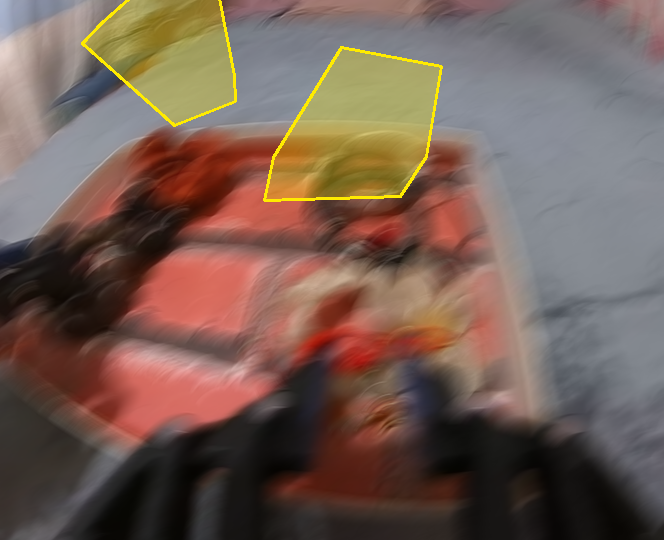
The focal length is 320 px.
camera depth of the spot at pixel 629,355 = 4.8 in
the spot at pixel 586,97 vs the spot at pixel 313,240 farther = The spot at pixel 586,97
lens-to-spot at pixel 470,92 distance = 14.7 in
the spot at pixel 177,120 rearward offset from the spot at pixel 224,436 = 12.2 in
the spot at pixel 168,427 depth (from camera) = 2.7 in
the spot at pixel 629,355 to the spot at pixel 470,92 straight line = 15.5 in
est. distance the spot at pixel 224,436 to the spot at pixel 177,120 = 17.2 in
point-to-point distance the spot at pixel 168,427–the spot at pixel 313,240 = 5.8 in
